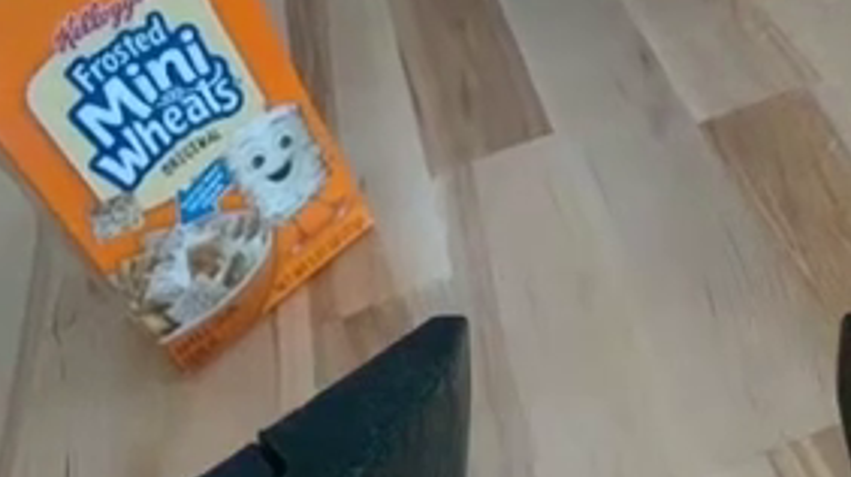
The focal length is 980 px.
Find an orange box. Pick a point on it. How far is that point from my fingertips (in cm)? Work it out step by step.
Where the fingertips would meet: pixel (670, 353), depth: about 10.9 cm
Orange box: pixel (82, 16), depth: about 22.9 cm
Ahead = object depth - fingertip depth = 22.9 - 10.9 = 12.0 cm
Right of the fingertips: about -12.6 cm
Down from the fingertips: about -5.8 cm
Distance = sqrt(ahead^2 + right^2 + down^2) = sqrt(12.0^2 + (-12.6)^2 + (-5.8)^2) = 18.3 cm
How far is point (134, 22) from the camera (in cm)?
23.8
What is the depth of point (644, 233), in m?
0.29
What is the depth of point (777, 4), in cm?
35.9
